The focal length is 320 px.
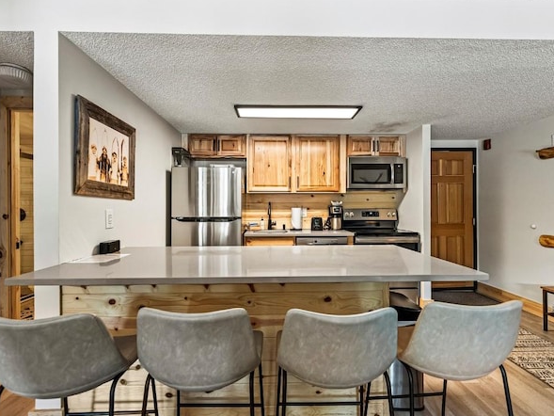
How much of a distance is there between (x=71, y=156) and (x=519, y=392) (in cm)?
328

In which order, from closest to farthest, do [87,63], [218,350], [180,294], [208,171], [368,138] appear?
1. [218,350]
2. [180,294]
3. [87,63]
4. [208,171]
5. [368,138]

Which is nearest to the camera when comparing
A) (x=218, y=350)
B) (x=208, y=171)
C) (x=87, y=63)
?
(x=218, y=350)

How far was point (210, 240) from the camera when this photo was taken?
3583 mm

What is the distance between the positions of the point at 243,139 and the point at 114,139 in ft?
6.73

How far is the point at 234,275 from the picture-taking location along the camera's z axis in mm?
1423

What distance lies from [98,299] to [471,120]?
156 inches

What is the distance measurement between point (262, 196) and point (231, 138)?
2.93 ft

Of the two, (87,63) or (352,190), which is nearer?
(87,63)

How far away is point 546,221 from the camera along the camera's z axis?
141 inches

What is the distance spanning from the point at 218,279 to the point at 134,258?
2.76 ft

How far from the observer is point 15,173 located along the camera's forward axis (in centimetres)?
287

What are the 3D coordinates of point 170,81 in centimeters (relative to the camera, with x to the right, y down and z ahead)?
(-82, -97, 242)

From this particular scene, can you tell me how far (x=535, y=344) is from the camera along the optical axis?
2.87 m

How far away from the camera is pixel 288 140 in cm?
415

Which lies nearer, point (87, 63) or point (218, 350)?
point (218, 350)

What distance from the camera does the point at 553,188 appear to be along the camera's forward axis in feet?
11.4

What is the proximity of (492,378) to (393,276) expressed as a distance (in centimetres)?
172

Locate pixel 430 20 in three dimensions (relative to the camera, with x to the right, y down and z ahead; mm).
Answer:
(881, -1079, 1802)

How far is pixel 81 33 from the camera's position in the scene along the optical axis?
177 cm

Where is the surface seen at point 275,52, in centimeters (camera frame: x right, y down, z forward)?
(-1, -97, 196)

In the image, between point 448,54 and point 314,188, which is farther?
point 314,188

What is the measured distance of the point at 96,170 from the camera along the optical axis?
207 cm
